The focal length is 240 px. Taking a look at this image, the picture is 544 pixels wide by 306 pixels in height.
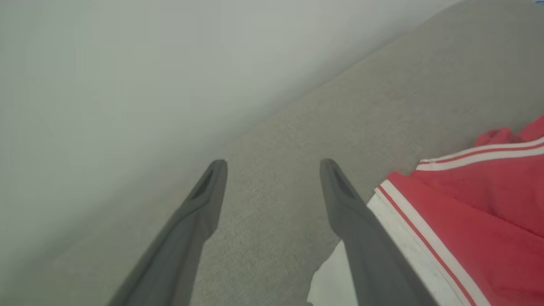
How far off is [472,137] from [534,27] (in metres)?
0.34

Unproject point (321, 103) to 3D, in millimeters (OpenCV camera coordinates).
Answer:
(75, -77, 357)

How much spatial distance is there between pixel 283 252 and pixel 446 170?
18.5 cm

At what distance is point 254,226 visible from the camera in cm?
26.0

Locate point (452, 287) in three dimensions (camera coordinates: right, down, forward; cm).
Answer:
(14.7, 11.0, 18.0)

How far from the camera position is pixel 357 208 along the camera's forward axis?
7.6cm

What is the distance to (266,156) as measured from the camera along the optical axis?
0.32m

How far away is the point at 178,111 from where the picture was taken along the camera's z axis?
40.2 cm

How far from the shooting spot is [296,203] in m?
0.26

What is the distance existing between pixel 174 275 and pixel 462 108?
0.37m

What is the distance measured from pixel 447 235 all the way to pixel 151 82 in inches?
16.01

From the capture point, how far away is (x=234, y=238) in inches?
10.11

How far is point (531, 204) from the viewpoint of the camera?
0.17 metres

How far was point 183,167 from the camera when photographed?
48.9 centimetres

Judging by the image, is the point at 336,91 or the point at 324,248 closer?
the point at 324,248

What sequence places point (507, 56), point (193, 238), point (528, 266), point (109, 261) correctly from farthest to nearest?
1. point (507, 56)
2. point (109, 261)
3. point (528, 266)
4. point (193, 238)

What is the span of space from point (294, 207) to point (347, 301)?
101 millimetres

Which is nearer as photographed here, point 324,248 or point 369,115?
point 324,248

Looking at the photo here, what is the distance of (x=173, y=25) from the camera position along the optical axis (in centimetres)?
31.3

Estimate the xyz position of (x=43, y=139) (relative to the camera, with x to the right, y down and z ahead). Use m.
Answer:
(-0.316, -0.018, 0.322)

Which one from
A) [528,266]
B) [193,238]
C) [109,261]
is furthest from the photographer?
[109,261]

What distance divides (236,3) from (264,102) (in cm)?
19.2
